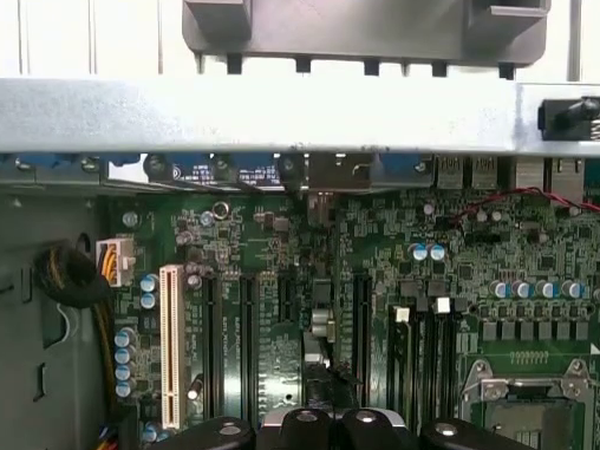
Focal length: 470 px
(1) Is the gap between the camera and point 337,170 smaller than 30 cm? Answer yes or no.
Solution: yes
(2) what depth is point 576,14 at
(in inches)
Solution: 10.7 in
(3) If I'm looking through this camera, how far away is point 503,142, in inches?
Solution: 4.1 in
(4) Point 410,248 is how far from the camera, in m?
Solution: 0.251 m
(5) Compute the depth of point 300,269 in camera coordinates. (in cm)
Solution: 25.4 cm
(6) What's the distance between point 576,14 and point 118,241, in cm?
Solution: 28.9 cm
